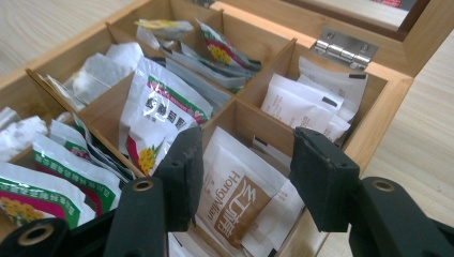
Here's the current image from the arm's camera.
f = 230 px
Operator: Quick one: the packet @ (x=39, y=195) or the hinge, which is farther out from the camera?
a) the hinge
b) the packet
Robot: a
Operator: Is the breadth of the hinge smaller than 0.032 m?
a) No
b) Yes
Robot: b
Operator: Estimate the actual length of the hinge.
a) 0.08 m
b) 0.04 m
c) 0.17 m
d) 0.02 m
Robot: b
